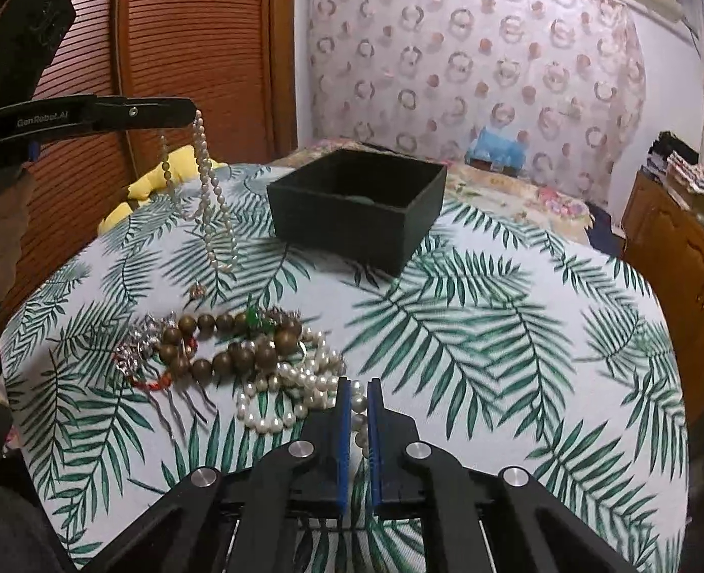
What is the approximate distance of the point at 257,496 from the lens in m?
0.057

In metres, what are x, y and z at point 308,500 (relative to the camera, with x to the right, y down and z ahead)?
(-0.011, 0.052, 0.063)

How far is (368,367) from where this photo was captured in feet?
0.593

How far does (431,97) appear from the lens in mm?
1733

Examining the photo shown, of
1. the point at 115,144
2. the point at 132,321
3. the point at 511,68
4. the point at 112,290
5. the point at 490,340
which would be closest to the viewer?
the point at 490,340

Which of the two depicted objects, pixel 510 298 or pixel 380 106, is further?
pixel 380 106

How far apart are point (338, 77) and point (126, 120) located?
2.272 m

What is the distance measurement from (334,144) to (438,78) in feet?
3.013

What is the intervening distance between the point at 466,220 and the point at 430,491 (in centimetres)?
30.3

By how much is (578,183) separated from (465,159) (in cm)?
77.7

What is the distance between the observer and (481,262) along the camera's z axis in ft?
0.853

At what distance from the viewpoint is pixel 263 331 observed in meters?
0.190

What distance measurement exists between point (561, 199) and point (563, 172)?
2.321 ft

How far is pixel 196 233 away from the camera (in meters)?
0.314

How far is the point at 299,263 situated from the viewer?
0.261 metres

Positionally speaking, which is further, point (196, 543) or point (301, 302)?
point (301, 302)

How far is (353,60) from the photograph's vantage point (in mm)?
1771

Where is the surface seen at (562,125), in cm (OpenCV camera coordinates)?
(128.0, -103.3, 141.9)

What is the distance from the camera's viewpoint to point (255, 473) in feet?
0.214

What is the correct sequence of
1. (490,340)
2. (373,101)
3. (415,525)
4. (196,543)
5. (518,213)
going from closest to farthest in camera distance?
(196,543), (415,525), (490,340), (518,213), (373,101)

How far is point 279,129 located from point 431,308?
4.764 ft

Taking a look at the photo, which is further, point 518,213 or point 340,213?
point 518,213

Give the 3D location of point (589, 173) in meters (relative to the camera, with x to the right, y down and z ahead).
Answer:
(1.487, -0.757, 1.464)
